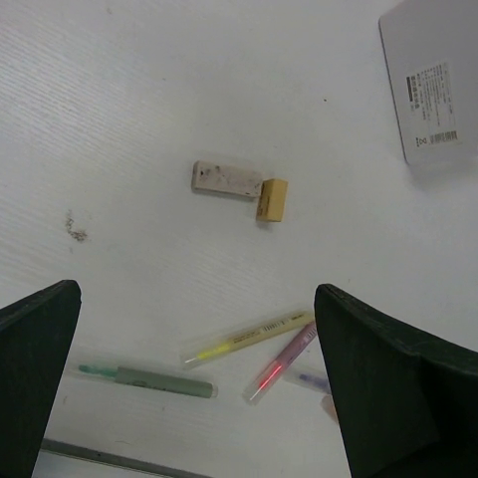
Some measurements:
Q1. How far do the fingertips need to slide left or right to match up with the pink pen at 276,368? Give it in inches.
A1. right by 2.4

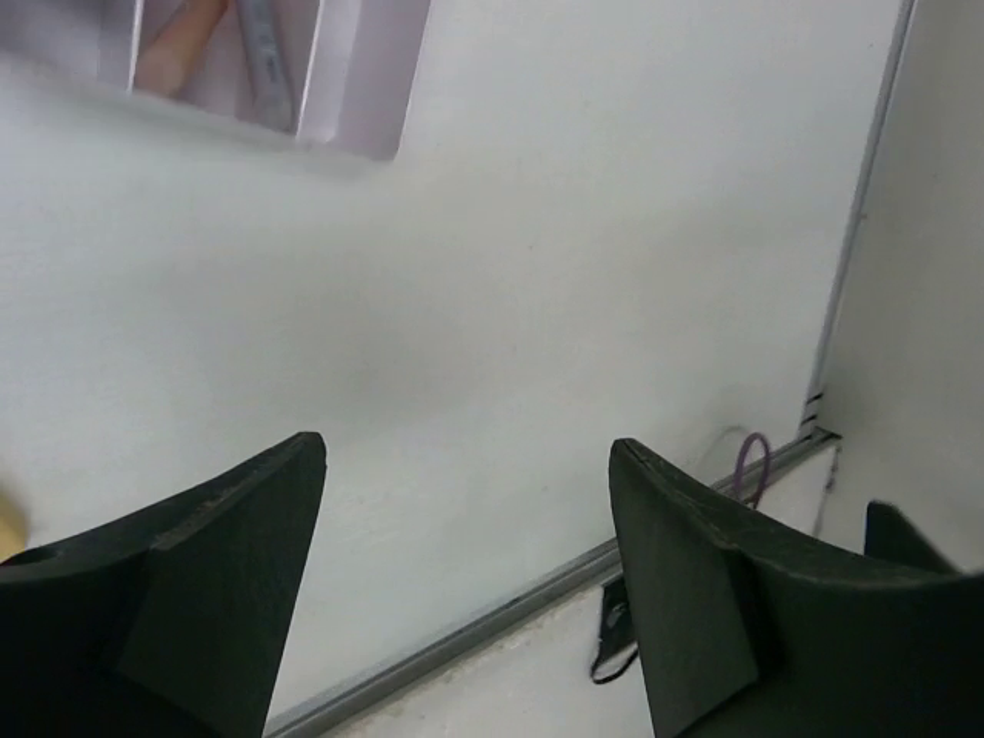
Q2. How far do the fingertips need to slide left or right to match up with the grey pen at 265,54? Give it in inches.
A2. left by 2.5

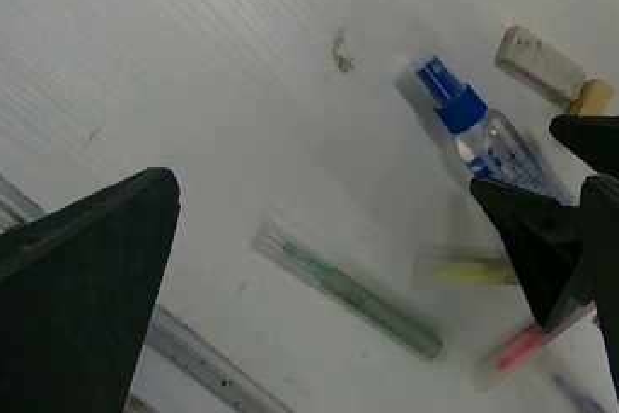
Q3. How far do the fingertips need to slide left or right to match up with the pink pen at 520,347? Give it in inches.
A3. right by 2.9

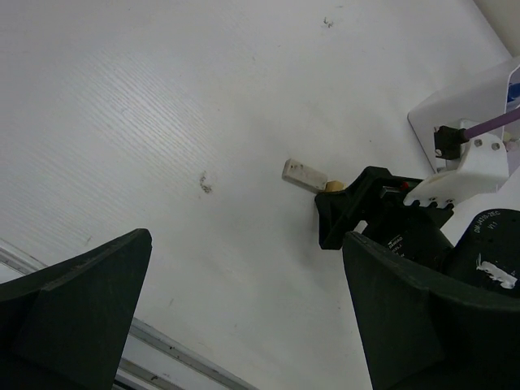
Q4. How far do the fingertips need to slide left or right to match up with the speckled off-white eraser block at 301,175? Give it in inches.
A4. right by 2.1

